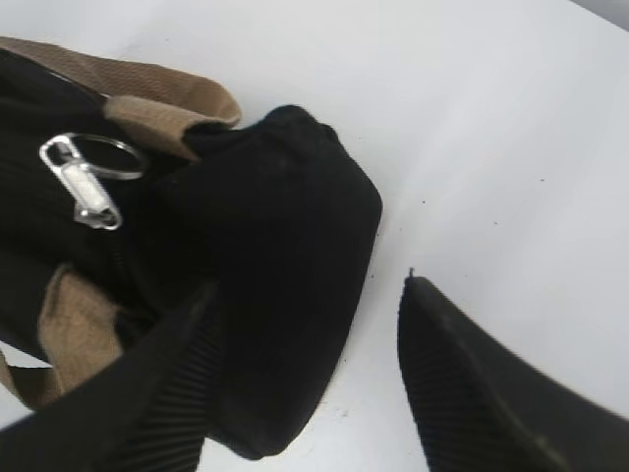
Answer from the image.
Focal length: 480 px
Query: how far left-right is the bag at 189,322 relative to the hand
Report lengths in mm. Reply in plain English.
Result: The lateral offset of the bag at 189,322 from the gripper fingertips is 24 millimeters to the left.
